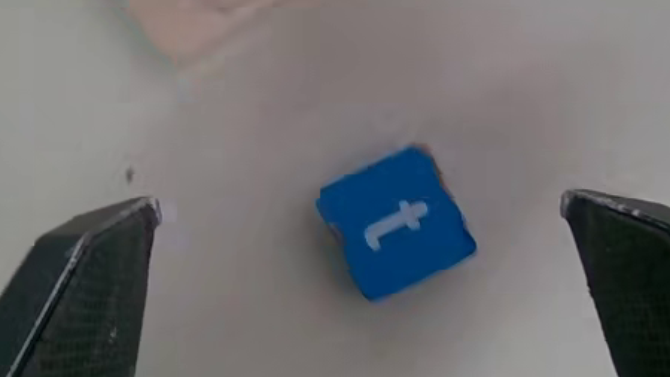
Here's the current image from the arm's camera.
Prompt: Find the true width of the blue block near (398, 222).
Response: 28 mm.

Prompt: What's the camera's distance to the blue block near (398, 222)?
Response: 138 mm.

